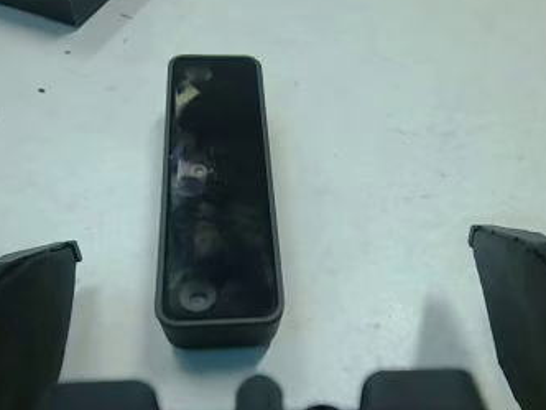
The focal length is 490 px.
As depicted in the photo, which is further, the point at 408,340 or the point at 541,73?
the point at 541,73

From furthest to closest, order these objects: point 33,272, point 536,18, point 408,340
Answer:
point 536,18, point 408,340, point 33,272

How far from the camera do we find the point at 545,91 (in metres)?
0.18

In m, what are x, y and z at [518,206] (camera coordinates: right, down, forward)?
(0.073, 0.001, 0.147)

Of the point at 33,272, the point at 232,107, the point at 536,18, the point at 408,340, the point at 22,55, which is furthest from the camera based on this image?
the point at 536,18

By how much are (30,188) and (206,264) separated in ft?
0.21

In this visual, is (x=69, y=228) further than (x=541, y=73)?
No

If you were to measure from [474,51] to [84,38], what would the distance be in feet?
0.47

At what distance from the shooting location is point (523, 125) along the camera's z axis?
0.555 feet

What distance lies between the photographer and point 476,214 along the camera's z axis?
143 millimetres

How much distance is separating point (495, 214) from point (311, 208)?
0.179ft

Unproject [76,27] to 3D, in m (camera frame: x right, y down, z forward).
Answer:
(-0.071, -0.064, 0.185)

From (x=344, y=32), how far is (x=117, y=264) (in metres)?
0.13

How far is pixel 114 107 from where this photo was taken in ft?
0.53

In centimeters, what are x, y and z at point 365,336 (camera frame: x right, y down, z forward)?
(2.3, 3.2, 11.6)

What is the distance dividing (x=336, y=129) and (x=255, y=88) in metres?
0.03

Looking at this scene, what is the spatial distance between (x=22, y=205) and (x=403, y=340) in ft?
0.35

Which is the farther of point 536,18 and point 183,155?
point 536,18

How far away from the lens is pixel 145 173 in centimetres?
14.4

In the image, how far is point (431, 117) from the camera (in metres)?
0.17

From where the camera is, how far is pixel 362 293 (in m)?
0.12

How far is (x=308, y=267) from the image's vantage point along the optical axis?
0.13 m

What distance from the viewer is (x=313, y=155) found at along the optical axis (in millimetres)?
154
